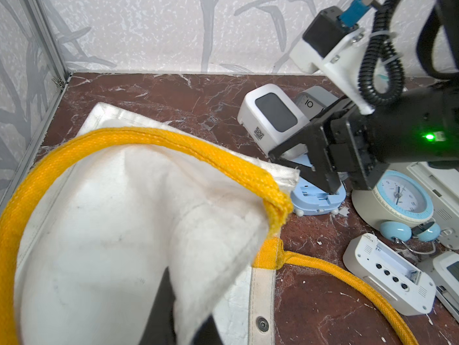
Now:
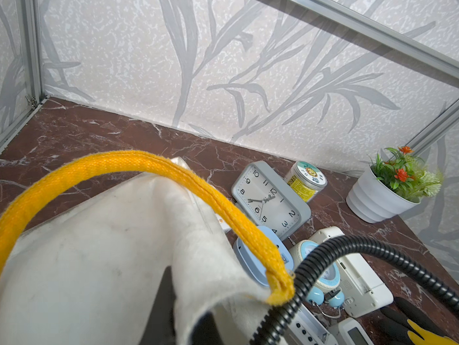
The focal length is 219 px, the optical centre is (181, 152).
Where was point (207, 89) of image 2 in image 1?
[235, 15]
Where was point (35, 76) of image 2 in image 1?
[54, 55]
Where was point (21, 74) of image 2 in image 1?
[40, 57]
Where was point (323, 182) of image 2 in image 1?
hidden
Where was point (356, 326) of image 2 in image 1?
[458, 260]
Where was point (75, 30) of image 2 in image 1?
out of view
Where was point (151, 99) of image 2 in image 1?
[173, 46]
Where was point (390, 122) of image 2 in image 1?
out of view
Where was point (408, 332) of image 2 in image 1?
out of view
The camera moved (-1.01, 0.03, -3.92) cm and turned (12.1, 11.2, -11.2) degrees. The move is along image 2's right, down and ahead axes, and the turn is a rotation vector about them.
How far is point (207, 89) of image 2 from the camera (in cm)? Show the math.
In image 1: (235, 15)
Lens distortion: small, but non-square pixels can throw off triangulation
Depth by eye ≈ 62.8 cm
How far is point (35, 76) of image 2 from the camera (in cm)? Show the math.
In image 1: (54, 55)
Lens distortion: small, but non-square pixels can throw off triangulation
Depth by eye ≈ 55.0 cm
